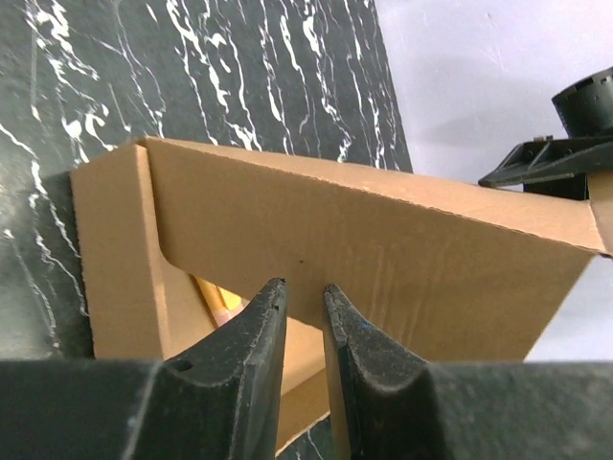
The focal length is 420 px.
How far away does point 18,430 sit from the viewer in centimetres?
3.0

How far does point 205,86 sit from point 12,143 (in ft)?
0.482

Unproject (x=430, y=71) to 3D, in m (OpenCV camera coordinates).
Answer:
(0.199, -0.253, 0.660)

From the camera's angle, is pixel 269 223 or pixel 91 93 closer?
pixel 269 223

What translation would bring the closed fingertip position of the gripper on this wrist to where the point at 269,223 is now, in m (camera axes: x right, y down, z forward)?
(-0.012, -0.021, 0.000)

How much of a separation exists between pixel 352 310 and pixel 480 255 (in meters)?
0.039

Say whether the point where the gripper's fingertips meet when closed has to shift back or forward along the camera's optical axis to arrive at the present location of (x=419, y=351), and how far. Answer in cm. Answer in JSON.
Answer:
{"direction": "back", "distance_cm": 2.0}

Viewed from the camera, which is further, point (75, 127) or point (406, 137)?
point (406, 137)

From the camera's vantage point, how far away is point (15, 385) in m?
0.032

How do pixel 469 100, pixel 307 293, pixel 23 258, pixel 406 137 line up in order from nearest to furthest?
1. pixel 307 293
2. pixel 23 258
3. pixel 469 100
4. pixel 406 137

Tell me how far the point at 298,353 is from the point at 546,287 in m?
0.282

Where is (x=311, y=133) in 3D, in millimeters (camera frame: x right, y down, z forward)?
(6, -101, 436)

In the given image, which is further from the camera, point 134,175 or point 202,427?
point 134,175

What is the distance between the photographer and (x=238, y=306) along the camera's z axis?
295 millimetres

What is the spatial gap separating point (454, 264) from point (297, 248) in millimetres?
54

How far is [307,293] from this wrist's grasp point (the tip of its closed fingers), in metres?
0.004

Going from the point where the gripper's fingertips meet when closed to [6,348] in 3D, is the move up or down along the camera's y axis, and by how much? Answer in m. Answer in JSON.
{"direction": "down", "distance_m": 0.035}

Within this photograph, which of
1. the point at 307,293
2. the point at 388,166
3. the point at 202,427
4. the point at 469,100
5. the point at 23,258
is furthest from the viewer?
the point at 469,100

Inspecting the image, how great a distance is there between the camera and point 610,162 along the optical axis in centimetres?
29.6

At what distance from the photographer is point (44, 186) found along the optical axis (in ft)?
0.688

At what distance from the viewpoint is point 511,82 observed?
0.610m

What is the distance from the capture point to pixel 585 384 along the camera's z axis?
32 millimetres

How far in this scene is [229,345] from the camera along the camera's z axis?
3.23 inches

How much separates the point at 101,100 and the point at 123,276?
0.372 feet

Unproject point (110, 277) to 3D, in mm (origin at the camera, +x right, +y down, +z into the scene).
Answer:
(-95, 23, 201)

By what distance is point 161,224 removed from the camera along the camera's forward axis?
0.601ft

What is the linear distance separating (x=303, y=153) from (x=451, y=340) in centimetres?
31.7
